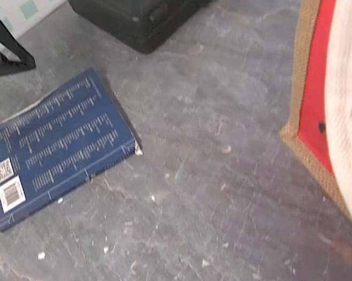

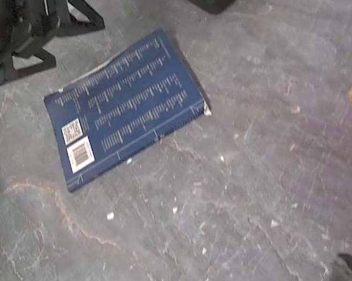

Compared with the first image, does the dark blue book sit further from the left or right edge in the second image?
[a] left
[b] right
[a] left
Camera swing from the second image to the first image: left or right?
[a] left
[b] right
[b] right
